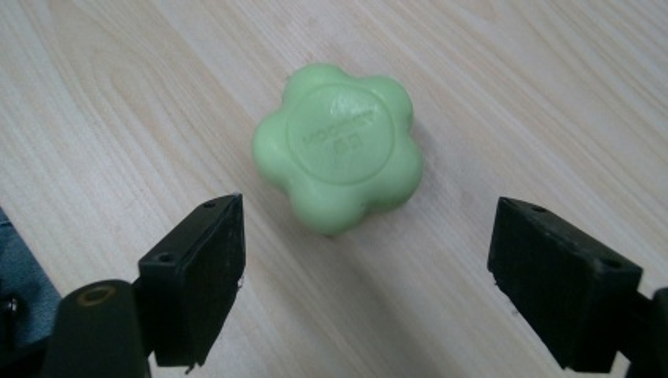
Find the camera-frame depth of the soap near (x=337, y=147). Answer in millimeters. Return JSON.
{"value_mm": 120}

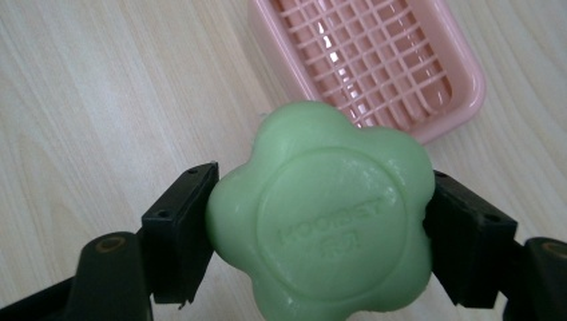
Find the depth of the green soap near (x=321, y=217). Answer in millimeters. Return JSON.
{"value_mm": 68}

